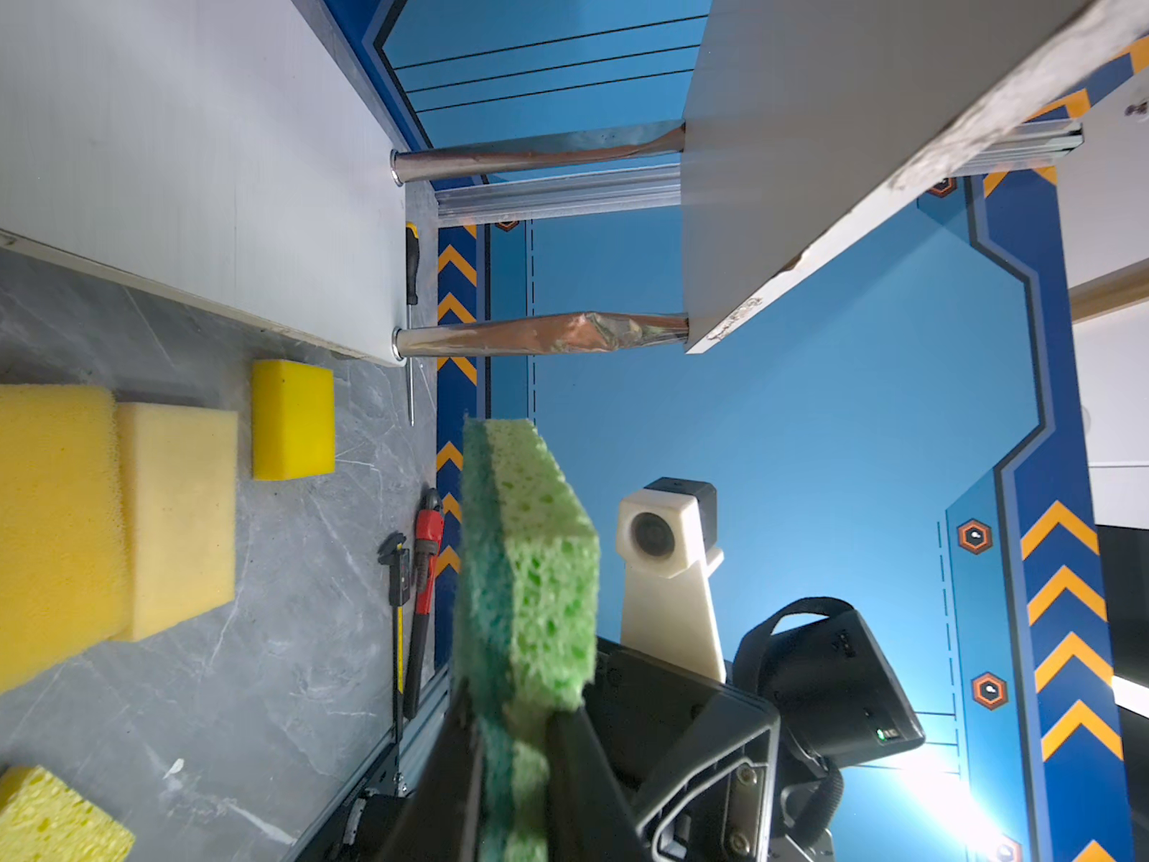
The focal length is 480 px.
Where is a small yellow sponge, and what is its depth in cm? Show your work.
Position in the image: (295, 390)
Endpoints: (252, 420), (334, 420)
Size in pixels = 334 - 252 = 82 px
Actual size ≈ 6.5 cm
Distance from the camera = focal length * actual size / size in pixels = 480 * 6.5 / 82 = 38.0 cm
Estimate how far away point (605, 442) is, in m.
0.795
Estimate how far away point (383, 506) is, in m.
0.576
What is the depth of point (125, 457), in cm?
24.3
